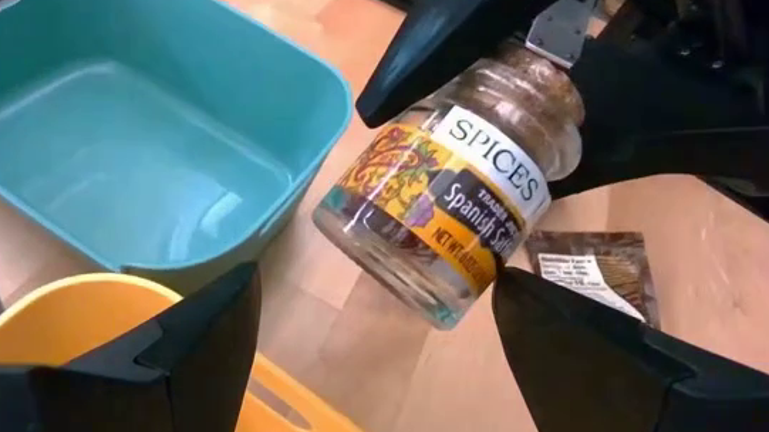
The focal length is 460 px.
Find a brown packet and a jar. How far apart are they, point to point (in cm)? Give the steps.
Brown packet: pixel (611, 249), depth ≈ 31.7 cm
Jar: pixel (431, 209), depth ≈ 9.0 cm
Offset in the image plane ≈ 18.1 cm
Depth offset = 31.7 − 9.0 = 22.7 cm
Total distance = √(offset in the image plane² + depth offset²) = √(18.1² + 22.7²) = 29.0 cm
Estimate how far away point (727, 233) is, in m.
0.36
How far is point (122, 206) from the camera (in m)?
0.26
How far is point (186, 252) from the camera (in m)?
0.25
